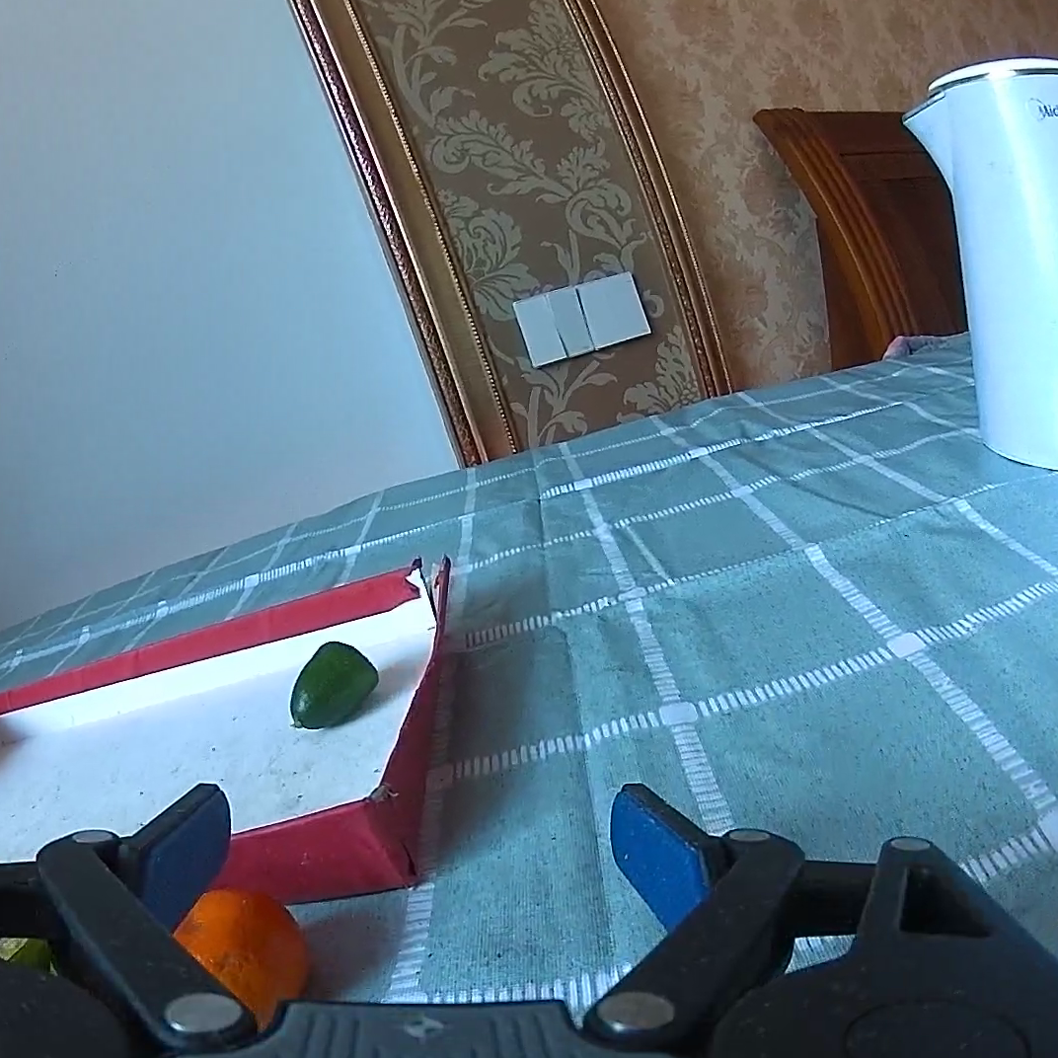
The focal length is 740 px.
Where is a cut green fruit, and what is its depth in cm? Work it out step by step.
Position in the image: (339, 676)
Endpoints: (301, 728), (358, 652)
Apparent size = √((358 − 301)² + (728 − 652)²) = 95 px
True size ≈ 4.0 cm
Depth = focal length × true size ÷ apparent size = 740 × 4.0 ÷ 95 = 31.2 cm
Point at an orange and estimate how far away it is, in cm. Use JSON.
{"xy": [245, 939], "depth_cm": 17.0}
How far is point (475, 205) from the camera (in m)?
0.816
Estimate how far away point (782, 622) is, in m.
0.271
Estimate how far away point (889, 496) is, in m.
0.335
